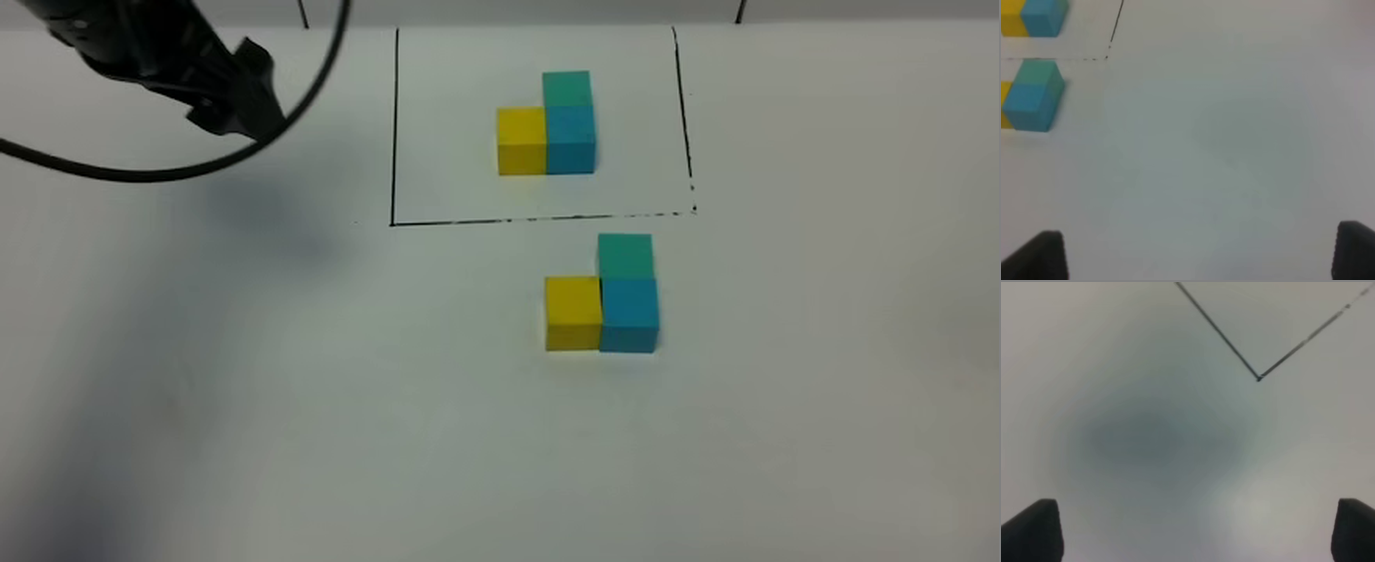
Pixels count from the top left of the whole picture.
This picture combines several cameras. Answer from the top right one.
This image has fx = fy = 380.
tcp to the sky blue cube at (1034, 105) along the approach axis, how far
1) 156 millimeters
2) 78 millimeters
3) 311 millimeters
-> 3
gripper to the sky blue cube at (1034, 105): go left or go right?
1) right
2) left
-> 2
